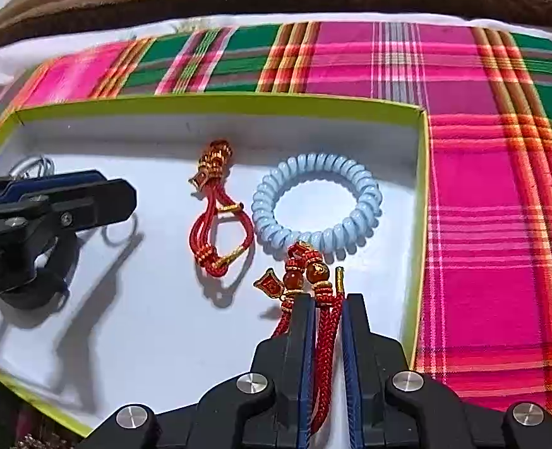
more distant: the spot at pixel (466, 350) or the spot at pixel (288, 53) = The spot at pixel (288, 53)
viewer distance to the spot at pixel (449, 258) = 0.143 metres
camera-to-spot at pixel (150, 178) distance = 0.199 metres
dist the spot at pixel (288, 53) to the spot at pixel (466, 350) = 0.210 metres
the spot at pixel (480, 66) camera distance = 0.202 metres
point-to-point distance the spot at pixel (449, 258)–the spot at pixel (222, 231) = 0.097 metres
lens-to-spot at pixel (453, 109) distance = 0.187 metres
